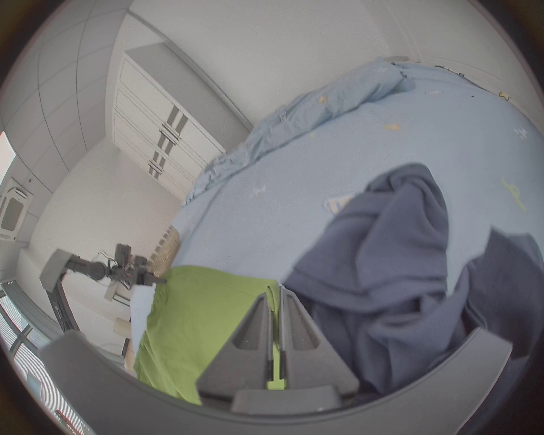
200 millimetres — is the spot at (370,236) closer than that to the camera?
yes
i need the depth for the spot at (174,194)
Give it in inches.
Estimated at 85.1 inches.
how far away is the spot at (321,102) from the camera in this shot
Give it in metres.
The depth is 0.375 metres.
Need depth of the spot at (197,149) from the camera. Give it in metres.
That's 1.298 metres.
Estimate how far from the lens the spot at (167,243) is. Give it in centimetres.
47.0 centimetres, roughly.
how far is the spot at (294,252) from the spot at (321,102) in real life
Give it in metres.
approx 0.466 metres
